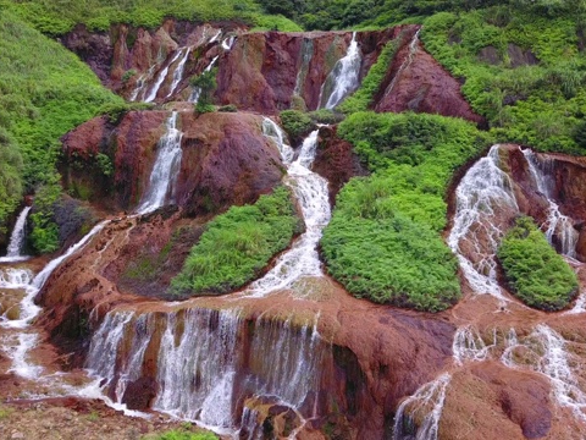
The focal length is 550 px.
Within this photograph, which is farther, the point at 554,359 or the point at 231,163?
the point at 231,163

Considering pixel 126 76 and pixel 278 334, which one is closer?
pixel 278 334

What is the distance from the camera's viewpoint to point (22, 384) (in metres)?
15.0

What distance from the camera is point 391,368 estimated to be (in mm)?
12647

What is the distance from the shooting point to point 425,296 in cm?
1461

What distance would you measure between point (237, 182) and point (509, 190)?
971 centimetres

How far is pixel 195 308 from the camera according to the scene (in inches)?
588

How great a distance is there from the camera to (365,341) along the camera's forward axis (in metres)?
13.1

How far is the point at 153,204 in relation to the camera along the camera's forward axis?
22278 mm

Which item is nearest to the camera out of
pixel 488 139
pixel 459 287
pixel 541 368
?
pixel 541 368

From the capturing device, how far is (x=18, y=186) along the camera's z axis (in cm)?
2288

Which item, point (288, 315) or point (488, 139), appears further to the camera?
point (488, 139)

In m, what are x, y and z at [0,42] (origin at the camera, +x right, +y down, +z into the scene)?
(-17.42, -10.60, 33.31)

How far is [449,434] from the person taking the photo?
11144 millimetres

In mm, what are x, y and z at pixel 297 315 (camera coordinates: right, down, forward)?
(116, 2443, 13906)

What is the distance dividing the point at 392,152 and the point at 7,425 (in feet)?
49.4

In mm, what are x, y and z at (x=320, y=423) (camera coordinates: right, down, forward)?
(650, 4772, 12781)

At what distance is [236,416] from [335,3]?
35.4m

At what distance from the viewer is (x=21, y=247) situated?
72.0 feet

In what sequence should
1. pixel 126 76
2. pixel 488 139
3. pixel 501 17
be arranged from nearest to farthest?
1. pixel 488 139
2. pixel 501 17
3. pixel 126 76

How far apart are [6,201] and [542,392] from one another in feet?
66.9

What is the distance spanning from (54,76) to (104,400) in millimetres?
23781

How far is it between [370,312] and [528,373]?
400cm
